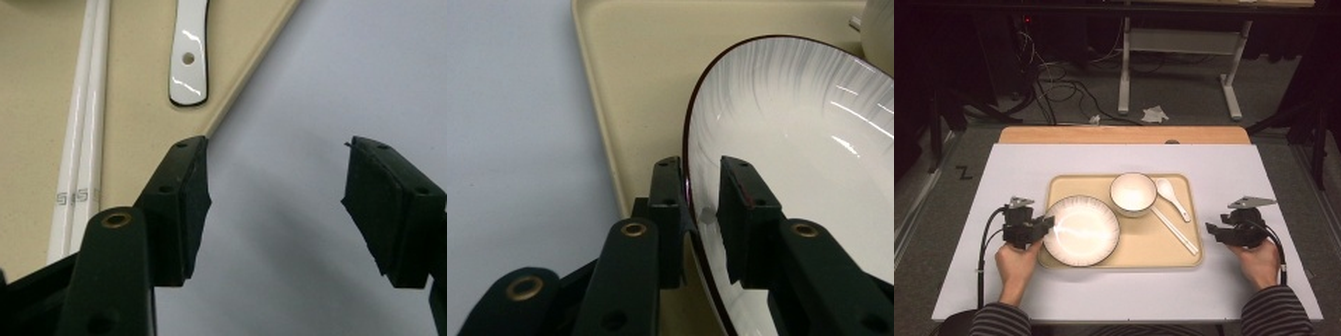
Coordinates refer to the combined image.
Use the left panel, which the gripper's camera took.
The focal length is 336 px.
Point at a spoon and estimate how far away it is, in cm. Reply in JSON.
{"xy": [188, 44], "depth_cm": 19.4}
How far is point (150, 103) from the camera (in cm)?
19.2
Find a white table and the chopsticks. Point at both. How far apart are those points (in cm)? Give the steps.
White table: pixel (424, 59), depth ≈ 19.4 cm
Chopsticks: pixel (88, 81), depth ≈ 19.5 cm
Offset in the image plane ≈ 19.7 cm
Depth offset = 19.5 - 19.4 = 0.1 cm
Distance = sqrt(offset in the image plane^2 + depth offset^2) = sqrt(19.7^2 + 0.1^2) = 19.7 cm
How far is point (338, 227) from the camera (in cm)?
16.6
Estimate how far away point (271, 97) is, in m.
0.190
